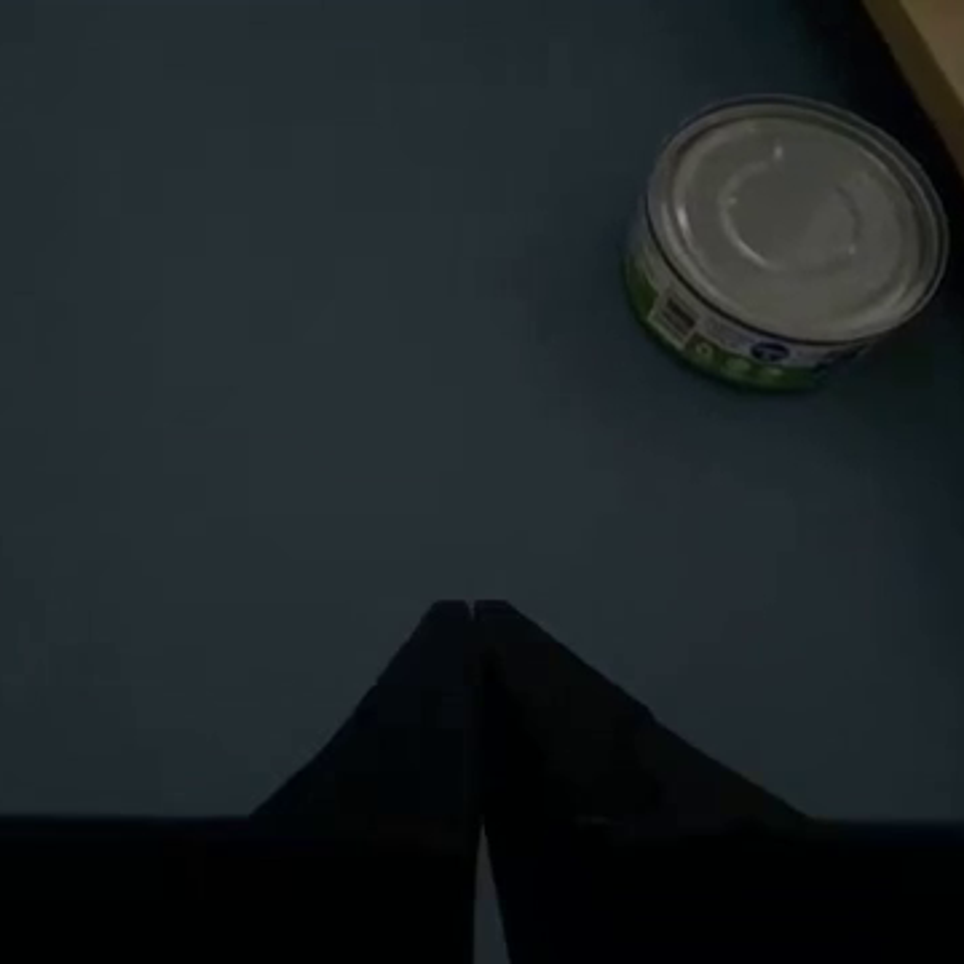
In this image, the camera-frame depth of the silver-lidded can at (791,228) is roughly 0.24 metres.
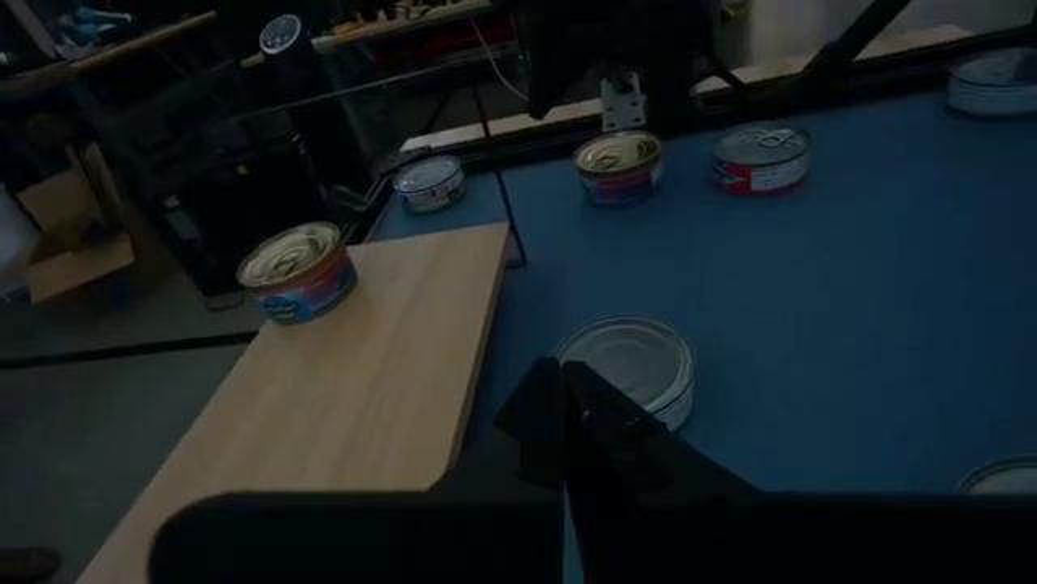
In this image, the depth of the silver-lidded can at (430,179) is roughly 0.60 metres.
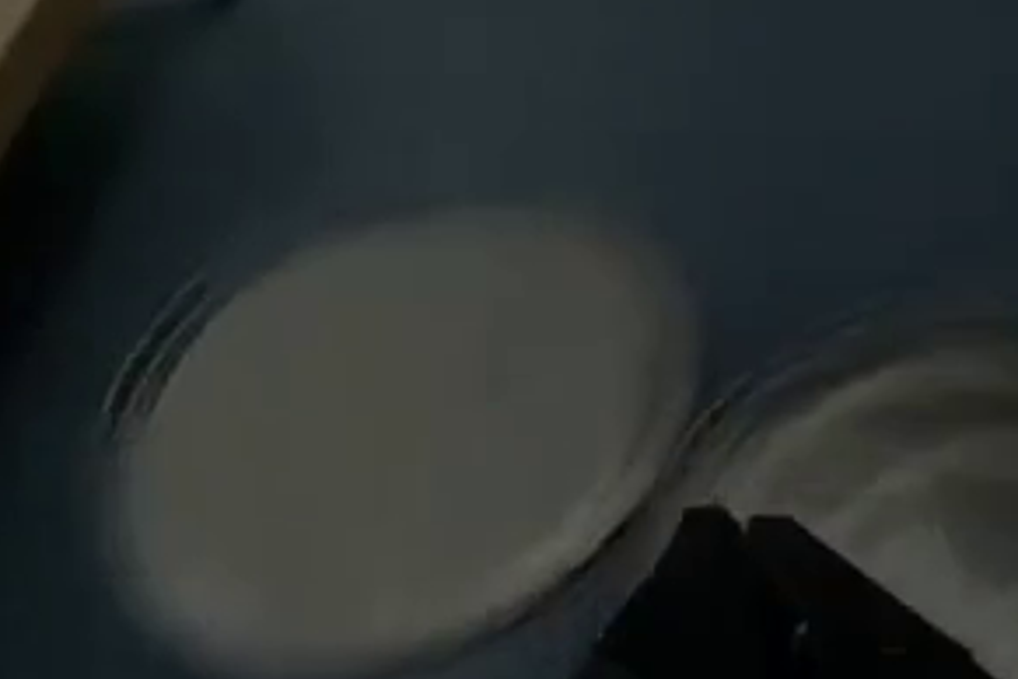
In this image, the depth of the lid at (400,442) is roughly 0.15 metres.
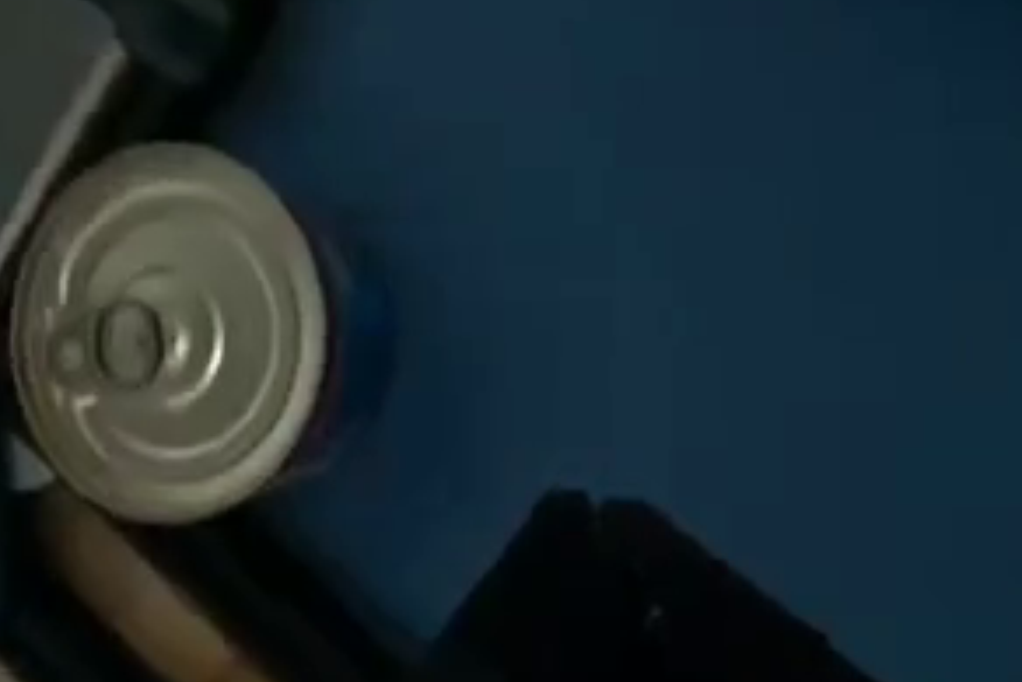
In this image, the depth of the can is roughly 0.25 metres.
